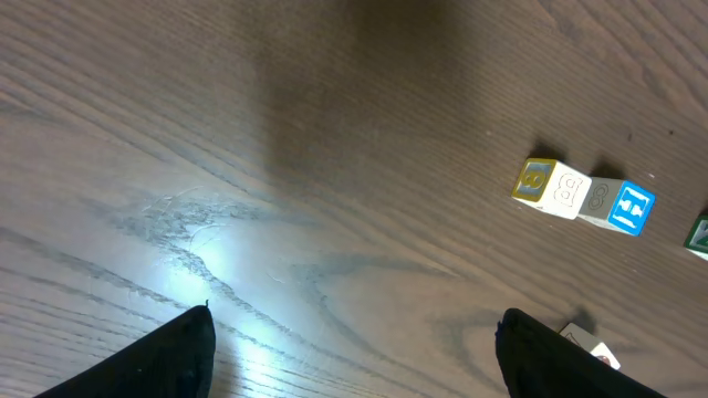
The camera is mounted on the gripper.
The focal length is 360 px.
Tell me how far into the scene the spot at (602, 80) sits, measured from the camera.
9.9 inches.
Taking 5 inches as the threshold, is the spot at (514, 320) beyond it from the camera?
No
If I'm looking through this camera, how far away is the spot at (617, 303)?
Maybe 11.3 inches.
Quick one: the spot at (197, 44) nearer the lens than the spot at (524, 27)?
Yes
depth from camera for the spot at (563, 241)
The camera is 10.5 inches from the spot at (563, 241).
